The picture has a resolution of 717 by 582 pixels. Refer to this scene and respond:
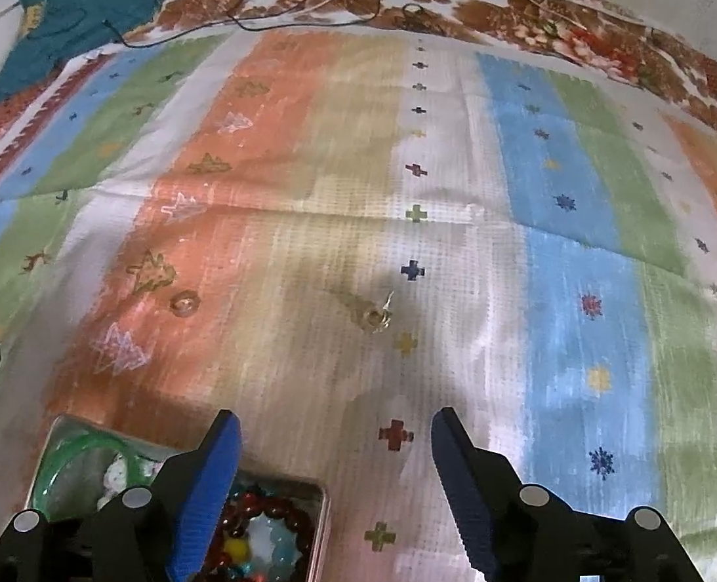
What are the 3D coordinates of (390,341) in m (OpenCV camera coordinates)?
(0.020, 0.031, 0.250)

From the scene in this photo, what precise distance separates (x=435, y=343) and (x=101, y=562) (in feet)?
0.728

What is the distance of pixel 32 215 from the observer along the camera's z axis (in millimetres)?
310

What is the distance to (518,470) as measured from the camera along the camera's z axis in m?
0.204

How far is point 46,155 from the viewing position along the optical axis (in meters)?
0.375

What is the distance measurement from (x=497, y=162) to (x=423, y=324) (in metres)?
0.198

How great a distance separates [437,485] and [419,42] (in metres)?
0.579

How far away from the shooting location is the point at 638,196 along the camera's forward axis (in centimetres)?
35.4

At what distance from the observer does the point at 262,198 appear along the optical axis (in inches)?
12.54

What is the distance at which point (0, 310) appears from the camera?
24.8cm

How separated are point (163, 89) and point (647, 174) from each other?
611 millimetres

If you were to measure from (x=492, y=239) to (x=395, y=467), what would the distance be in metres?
0.181

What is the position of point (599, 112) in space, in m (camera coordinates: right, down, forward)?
(0.337, -0.256, 0.453)

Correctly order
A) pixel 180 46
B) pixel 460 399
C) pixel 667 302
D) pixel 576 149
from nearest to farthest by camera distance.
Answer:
pixel 460 399 → pixel 667 302 → pixel 576 149 → pixel 180 46

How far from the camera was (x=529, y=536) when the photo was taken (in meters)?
0.065

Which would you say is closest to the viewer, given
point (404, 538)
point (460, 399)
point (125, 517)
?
point (125, 517)

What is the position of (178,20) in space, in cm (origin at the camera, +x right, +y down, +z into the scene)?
(-34.4, -54.3, 60.6)

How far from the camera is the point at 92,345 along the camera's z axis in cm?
23.5

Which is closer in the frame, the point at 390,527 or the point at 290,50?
the point at 390,527

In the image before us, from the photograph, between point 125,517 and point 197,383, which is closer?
point 125,517

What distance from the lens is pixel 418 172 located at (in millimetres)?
338

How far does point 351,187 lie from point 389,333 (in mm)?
136

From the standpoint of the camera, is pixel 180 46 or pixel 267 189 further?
pixel 180 46
